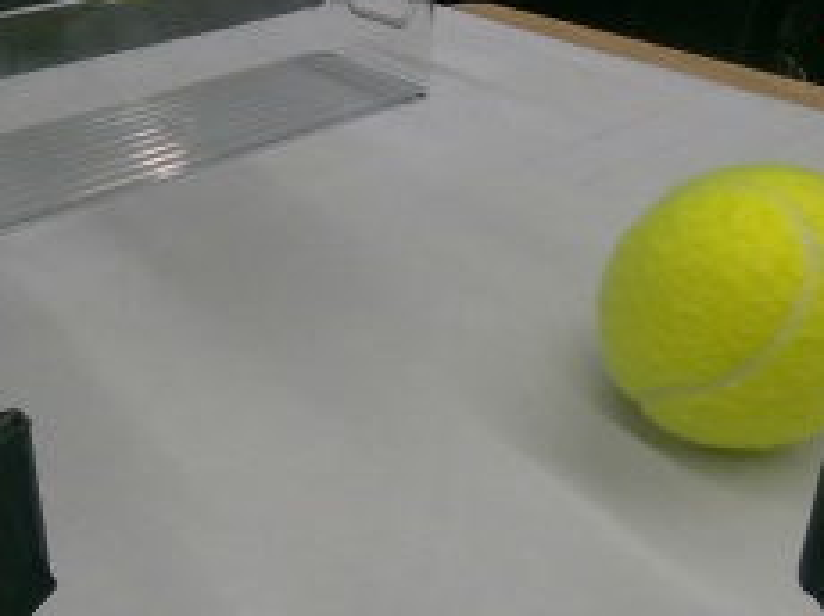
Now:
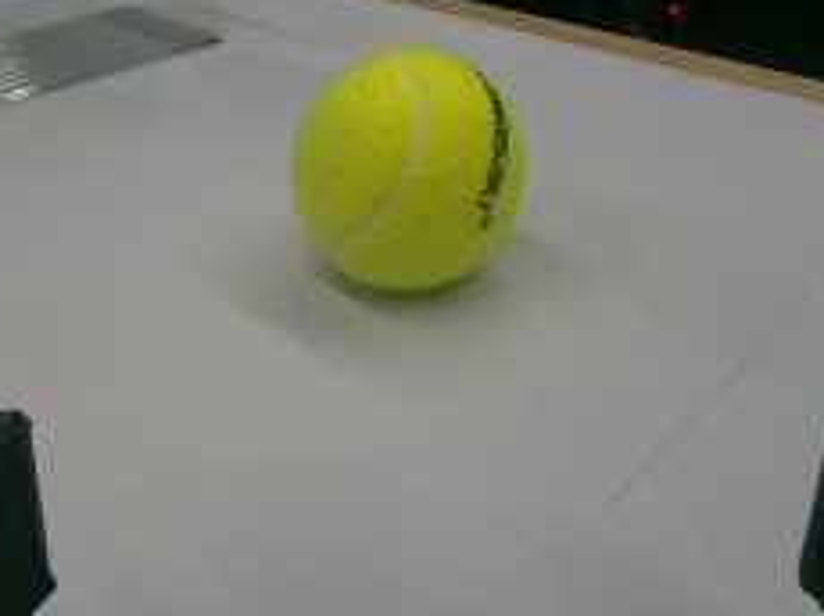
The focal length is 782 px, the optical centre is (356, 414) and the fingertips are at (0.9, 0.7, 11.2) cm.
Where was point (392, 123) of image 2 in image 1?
[772, 271]
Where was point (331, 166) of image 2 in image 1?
[679, 313]
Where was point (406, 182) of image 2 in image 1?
[782, 343]
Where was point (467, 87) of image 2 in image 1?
out of view
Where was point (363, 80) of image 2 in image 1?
[729, 213]
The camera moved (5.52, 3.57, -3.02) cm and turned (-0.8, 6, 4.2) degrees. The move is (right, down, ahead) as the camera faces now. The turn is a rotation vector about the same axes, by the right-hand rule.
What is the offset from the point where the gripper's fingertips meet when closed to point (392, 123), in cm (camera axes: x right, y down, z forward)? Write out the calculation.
Match in image 1: (772, 271)
Lens distortion: small
Without the rotation = (772, 271) rotated by (0.8, -6, -4.2) degrees = (662, 241)
Parallax in x = 662 − 392 = 270 px
Pixels from centre = 662 − 356 = 306 px
Depth = (focal length × move right − pixels from centre × move ahead) / parallax = (782 × 5.52 − 306 × (-3.02)) / 270 = (4316.64 − (-924.12)) / 270 = 5240.76 / 270 = 19.4 cm
Right of the camera = (x − centre x) × depth / focal length = (392 − 356) × 19.4 / 782 = 0.9 cm
Down from the camera = (y − centre y) × depth / focal length = (123 − 414) × 19.4 / 782 = -7.2 cm
From the fingertips = (right, down, depth) − fingertips = (0.9, -7.2, 19.4) − (0.9, 0.7, 11.2) = (0.0, -7.9, 8.2) cm
If I closed now, would that point be between the fingertips? no
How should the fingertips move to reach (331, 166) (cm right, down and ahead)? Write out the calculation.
Match in image 1: (679, 313)
Lens distortion: small
Without the rotation = (679, 313) rotated by (0.8, -6, -4.2) degrees = (579, 286)
Parallax in x = 579 − 331 = 248 px
Pixels from centre = 579 − 356 = 223 px
Depth = (focal length × move right − pixels from centre × move ahead) / parallax = (782 × 5.52 − 223 × (-3.02)) / 248 = (4316.64 − (-673.46)) / 248 = 4990.1 / 248 = 20.1 cm
Right of the camera = (x − centre x) × depth / focal length = (331 − 356) × 20.1 / 782 = -0.6 cm
Down from the camera = (y − centre y) × depth / focal length = (166 − 414) × 20.1 / 782 = -6.4 cm
From the fingertips = (right, down, depth) − fingertips = (-0.6, -6.4, 20.1) − (0.9, 0.7, 11.2) = (-1.5, -7.1, 8.9) cm
If I closed now, would that point be between the fingertips? no
